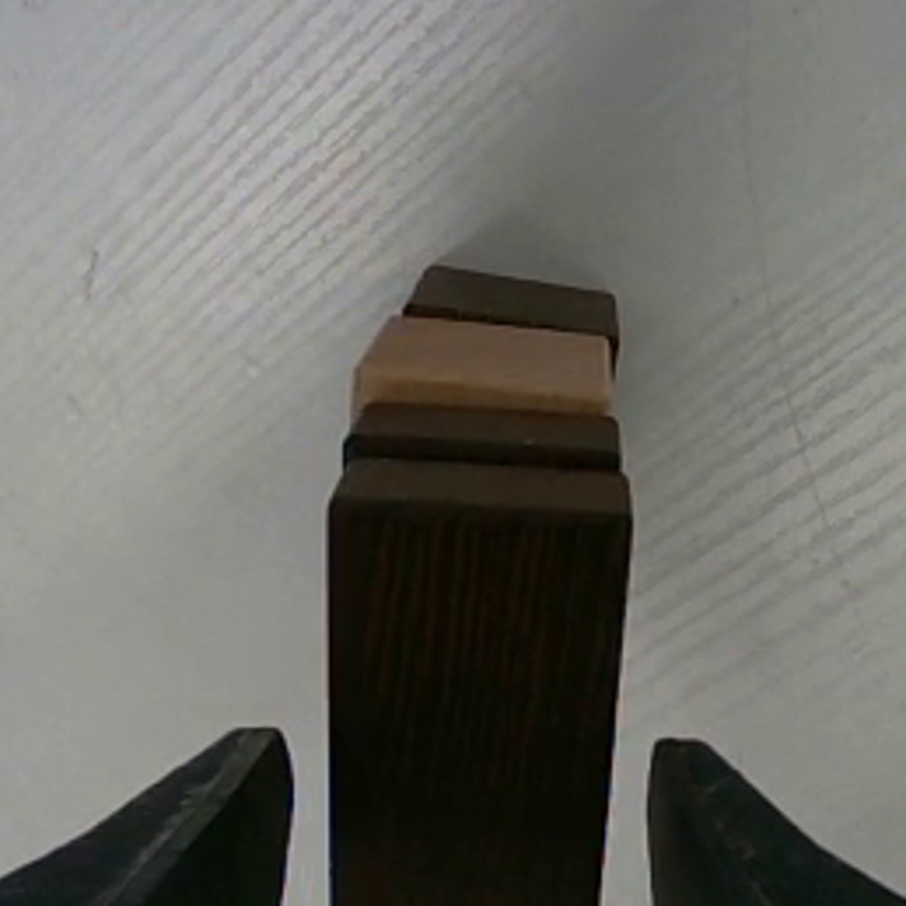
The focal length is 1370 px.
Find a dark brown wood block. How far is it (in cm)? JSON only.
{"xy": [473, 571], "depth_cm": 13.6}
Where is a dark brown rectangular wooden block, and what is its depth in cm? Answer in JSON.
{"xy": [386, 432], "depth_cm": 14.7}
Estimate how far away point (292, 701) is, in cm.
24.1
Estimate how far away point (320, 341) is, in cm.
21.5
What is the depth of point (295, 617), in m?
0.235
